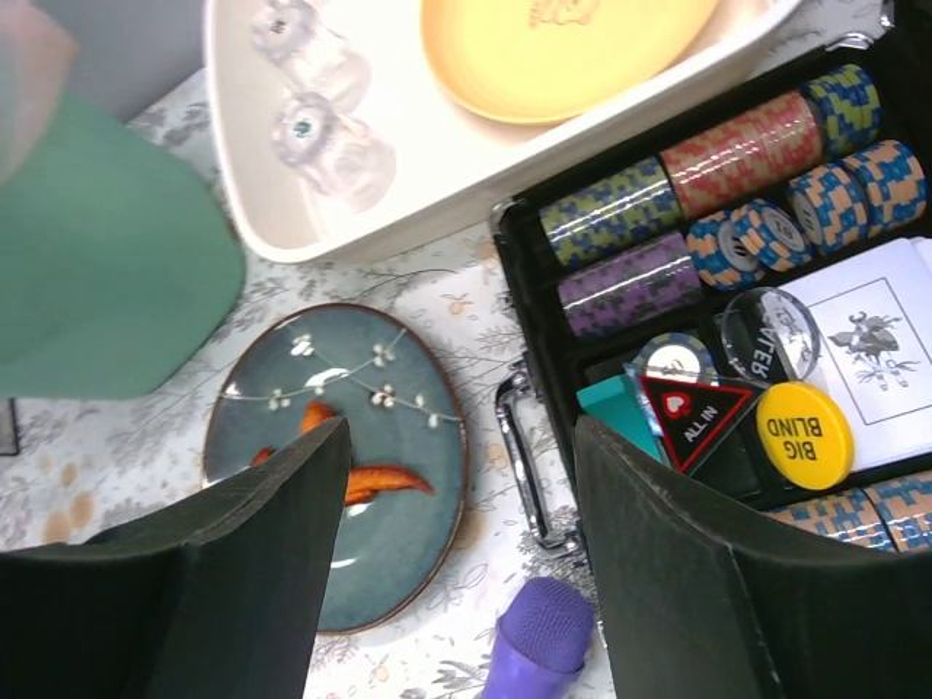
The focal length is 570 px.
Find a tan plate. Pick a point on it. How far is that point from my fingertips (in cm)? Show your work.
Where the fingertips would meet: at (461, 429), depth ≈ 14.9 cm
Tan plate: at (522, 61), depth ≈ 37.7 cm
Ahead = object depth - fingertip depth = 37.7 - 14.9 = 22.8 cm
Right of the fingertips ≈ 3.8 cm
Down from the fingertips ≈ -21.4 cm
Straight-line distance = sqrt(ahead^2 + right^2 + down^2) = sqrt(22.8^2 + 3.8^2 + (-21.4)^2) = 31.5 cm
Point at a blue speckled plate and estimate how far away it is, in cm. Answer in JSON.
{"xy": [341, 356], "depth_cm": 39.5}
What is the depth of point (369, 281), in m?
0.41
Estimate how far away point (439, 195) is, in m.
0.30
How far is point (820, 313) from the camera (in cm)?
26.5
